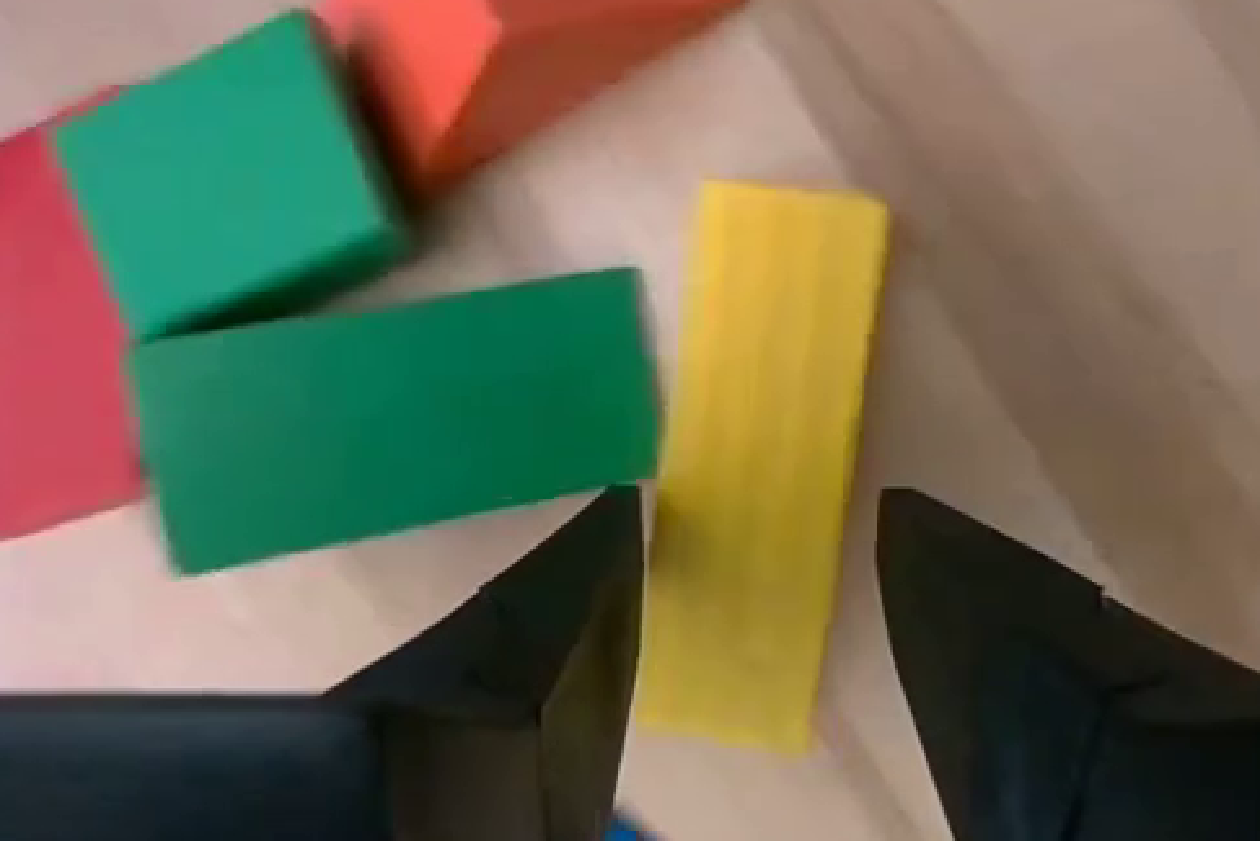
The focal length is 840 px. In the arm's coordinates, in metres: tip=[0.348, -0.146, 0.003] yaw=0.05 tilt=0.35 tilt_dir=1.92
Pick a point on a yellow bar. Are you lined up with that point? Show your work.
Yellow bar: pixel (754, 448)
Where the gripper would land: (762, 537)
Offset right in the picture ≈ -0.001 m
Offset up in the picture ≈ 0.011 m
Picture right, in the arm's axes = (cos(yaw), sin(yaw)) = (cos(0.05), sin(0.05)) = (0.999, 0.050)
Picture up, in the arm's axes = (-sin(yaw), cos(yaw)) = (-0.050, 0.999)
Move = offset right · picture right + offset up · picture up = -0.001 · (0.999, 0.050) + 0.011 · (-0.050, 0.999) = (-0.002, 0.011) m
Goal = tip + move = (0.348, -0.146) + (-0.002, 0.011) = (0.346, -0.135) m
Distance to move = √((-0.002)² + 0.011²) = 0.011 m
Lined up (within 0.02 m)? 0.011 < 0.02, so yes
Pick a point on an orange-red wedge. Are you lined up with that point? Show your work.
Orange-red wedge: pixel (521, 24)
Where the gripper would land: (762, 537)
Offset right in the picture ≈ -0.027 m
Offset up in the picture ≈ 0.059 m
Picture right, in the arm's axes = (cos(yaw), sin(yaw)) = (cos(0.05), sin(0.05)) = (0.999, 0.050)
Picture up, in the arm's axes = (-sin(yaw), cos(yaw)) = (-0.050, 0.999)
Move = offset right · picture right + offset up · picture up = -0.027 · (0.999, 0.050) + 0.059 · (-0.050, 0.999) = (-0.030, 0.058) m
Goal = tip + move = (0.348, -0.146) + (-0.030, 0.058) = (0.318, -0.088) m
Distance to move = √((-0.030)² + 0.058²) = 0.065 m
Lined up (within 0.02 m)? 0.065 ≥ 0.02, so no
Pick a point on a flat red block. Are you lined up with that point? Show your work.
Flat red block: pixel (34, 363)
Where the gripper would land: (762, 537)
Offset right in the picture ≈ -0.094 m
Offset up in the picture ≈ 0.023 m
Picture right, in the arm's axes = (cos(yaw), sin(yaw)) = (cos(0.05), sin(0.05)) = (0.999, 0.050)
Picture up, in the arm's axes = (-sin(yaw), cos(yaw)) = (-0.050, 0.999)
Move = offset right · picture right + offset up · picture up = -0.094 · (0.999, 0.050) + 0.023 · (-0.050, 0.999) = (-0.095, 0.018) m
Goal = tip + move = (0.348, -0.146) + (-0.095, 0.018) = (0.253, -0.128) m
Distance to move = √((-0.095)² + 0.018²) = 0.097 m
Lined up (within 0.02 m)? 0.097 ≥ 0.02, so no
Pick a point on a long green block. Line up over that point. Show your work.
Long green block: pixel (391, 412)
Where the gripper would land: (762, 537)
Offset right in the picture ≈ -0.048 m
Offset up in the picture ≈ 0.016 m
Picture right, in the arm's axes = (cos(yaw), sin(yaw)) = (cos(0.05), sin(0.05)) = (0.999, 0.050)
Picture up, in the arm's axes = (-sin(yaw), cos(yaw)) = (-0.050, 0.999)
Move = offset right · picture right + offset up · picture up = -0.048 · (0.999, 0.050) + 0.016 · (-0.050, 0.999) = (-0.049, 0.014) m
Goal = tip + move = (0.348, -0.146) + (-0.049, 0.014) = (0.299, -0.132) m
Distance to move = √((-0.049)² + 0.014²) = 0.051 m
Lined up to begin with (within 0.02 m)? 0.051 ≥ 0.02, so no
